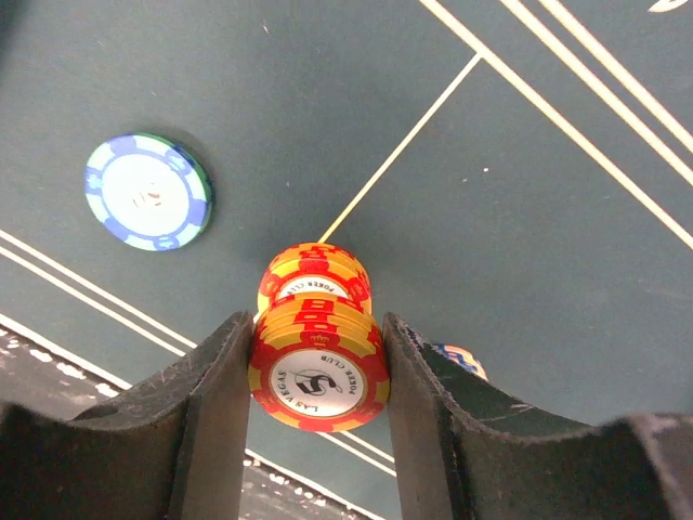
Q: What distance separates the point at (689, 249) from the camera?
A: The camera is 16.4 centimeters from the point at (689, 249).
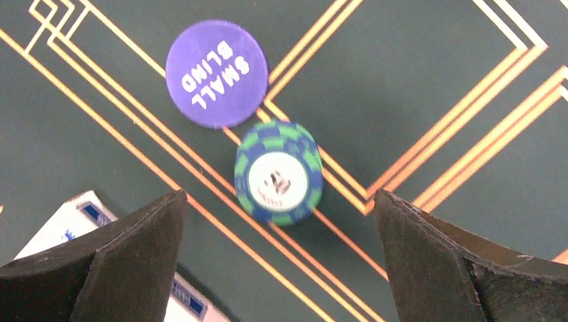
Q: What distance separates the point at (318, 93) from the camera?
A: The camera is 15.8 centimeters from the point at (318, 93).
